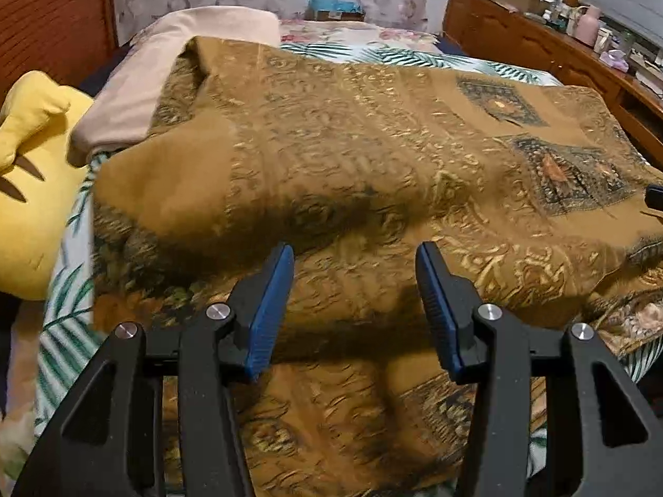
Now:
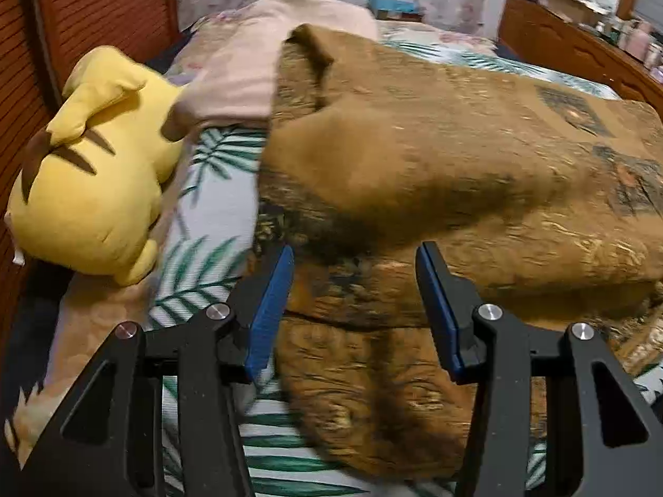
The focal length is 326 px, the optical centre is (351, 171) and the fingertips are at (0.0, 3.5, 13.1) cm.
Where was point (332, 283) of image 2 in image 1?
[165, 315]
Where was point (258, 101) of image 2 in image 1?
[139, 123]
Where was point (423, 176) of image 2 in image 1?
[249, 196]
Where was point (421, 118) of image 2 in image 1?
[283, 128]
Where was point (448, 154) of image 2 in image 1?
[291, 168]
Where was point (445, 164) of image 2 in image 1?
[281, 181]
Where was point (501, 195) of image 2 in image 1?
[364, 210]
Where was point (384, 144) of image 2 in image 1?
[212, 164]
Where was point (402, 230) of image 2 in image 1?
[234, 257]
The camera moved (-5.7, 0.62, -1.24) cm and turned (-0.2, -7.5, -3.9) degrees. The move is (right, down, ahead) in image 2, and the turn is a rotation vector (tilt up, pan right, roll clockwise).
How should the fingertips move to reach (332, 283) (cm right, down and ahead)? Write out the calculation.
Same point in image 1: (165, 315)
Lens distortion: too large to triangulate
Depth ≈ 13.0 cm
Right of the camera ≈ -0.8 cm
Down from the camera ≈ 4.7 cm
Offset = (right, down, depth) - fingertips = (-0.8, 4.7, 13.0) - (0.0, 3.5, 13.1) = (-0.8, 1.2, -0.1) cm
Would the fingertips close on that exact spot? maybe
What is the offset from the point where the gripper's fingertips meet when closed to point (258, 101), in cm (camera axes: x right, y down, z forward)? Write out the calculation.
Same point in image 1: (139, 123)
Lens distortion: too large to triangulate
Depth ≈ 23.3 cm
Right of the camera ≈ -7.0 cm
Down from the camera ≈ -5.3 cm
Offset = (right, down, depth) - fingertips = (-7.0, -5.3, 23.3) - (0.0, 3.5, 13.1) = (-7.0, -8.8, 10.2) cm
Would the fingertips close on that exact spot? no
